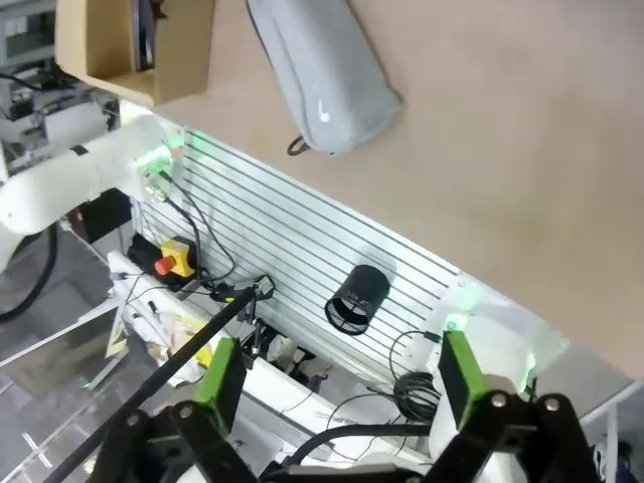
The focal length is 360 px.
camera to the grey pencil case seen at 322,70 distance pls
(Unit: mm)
About 263 mm.
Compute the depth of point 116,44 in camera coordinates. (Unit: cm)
About 42.0 cm.
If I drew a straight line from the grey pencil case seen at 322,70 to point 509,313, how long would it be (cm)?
About 44.6 cm.
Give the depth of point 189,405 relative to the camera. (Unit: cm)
About 10.1 cm.
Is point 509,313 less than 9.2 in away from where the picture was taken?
Nope.
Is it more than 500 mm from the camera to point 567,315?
Nope.
